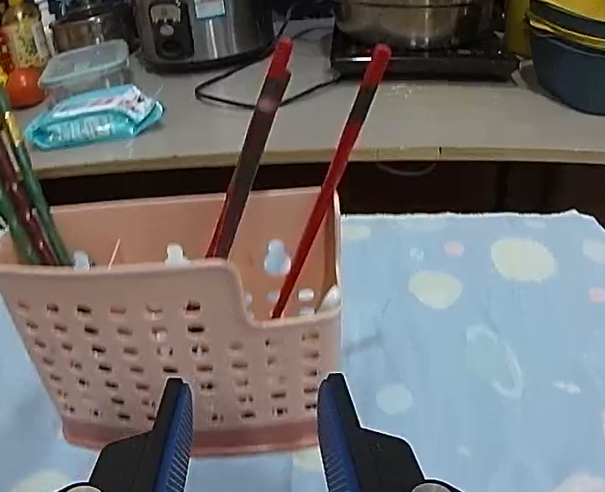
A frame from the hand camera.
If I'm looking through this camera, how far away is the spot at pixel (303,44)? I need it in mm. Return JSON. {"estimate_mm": 985}
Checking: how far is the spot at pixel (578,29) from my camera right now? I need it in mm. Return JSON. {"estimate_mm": 599}
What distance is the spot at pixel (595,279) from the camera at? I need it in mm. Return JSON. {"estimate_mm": 434}
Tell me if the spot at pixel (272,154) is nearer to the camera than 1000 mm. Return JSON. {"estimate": true}
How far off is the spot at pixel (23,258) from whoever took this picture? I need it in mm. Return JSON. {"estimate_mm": 287}
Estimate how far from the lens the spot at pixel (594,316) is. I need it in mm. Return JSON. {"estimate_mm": 397}
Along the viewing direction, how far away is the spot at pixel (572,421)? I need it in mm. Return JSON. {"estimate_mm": 318}
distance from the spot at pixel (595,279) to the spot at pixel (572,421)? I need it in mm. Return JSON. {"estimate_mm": 165}
